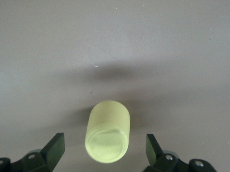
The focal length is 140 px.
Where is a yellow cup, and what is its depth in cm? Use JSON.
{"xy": [108, 132], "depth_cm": 16.8}
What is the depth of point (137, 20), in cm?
23.2
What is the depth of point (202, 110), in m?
0.255
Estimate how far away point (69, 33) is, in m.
0.235
